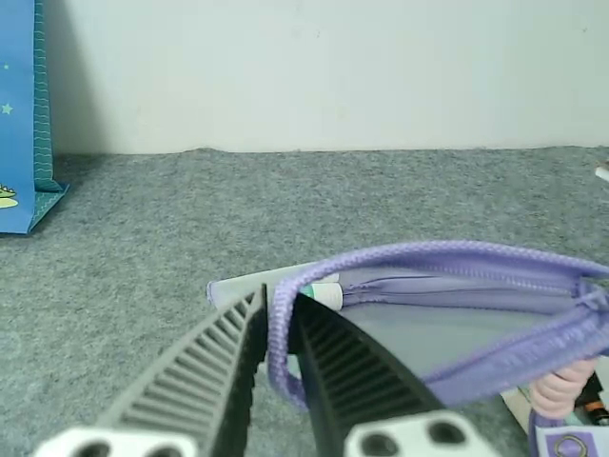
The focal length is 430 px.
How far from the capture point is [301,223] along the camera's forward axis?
403mm

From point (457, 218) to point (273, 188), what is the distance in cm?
18.5

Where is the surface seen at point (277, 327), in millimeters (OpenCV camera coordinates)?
(-7, 28, 122)

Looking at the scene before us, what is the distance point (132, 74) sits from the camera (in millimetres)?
450

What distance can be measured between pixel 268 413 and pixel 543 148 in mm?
445

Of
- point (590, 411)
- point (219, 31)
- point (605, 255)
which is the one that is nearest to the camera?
point (590, 411)

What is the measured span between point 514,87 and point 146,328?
1.437 ft

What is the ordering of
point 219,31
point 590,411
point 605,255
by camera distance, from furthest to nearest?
point 219,31
point 605,255
point 590,411

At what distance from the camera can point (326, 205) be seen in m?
0.42

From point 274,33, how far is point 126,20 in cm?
14.4

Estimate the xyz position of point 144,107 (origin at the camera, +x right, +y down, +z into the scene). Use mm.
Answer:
(-174, -134, 472)

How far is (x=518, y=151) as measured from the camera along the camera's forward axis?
505 millimetres

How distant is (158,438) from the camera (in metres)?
0.07

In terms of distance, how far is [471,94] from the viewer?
471 mm

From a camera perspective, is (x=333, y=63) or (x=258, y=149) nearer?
(x=333, y=63)

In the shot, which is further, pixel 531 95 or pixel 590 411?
pixel 531 95

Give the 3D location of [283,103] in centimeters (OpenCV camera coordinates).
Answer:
(-2.2, -13.9, 47.2)

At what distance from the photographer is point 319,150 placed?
0.51 metres

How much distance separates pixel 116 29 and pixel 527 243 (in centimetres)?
43.6

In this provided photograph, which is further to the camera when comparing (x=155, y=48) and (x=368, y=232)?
(x=155, y=48)

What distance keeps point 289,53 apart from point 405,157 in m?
0.17

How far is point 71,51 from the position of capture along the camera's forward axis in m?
0.43

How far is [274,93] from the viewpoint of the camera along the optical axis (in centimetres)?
46.6
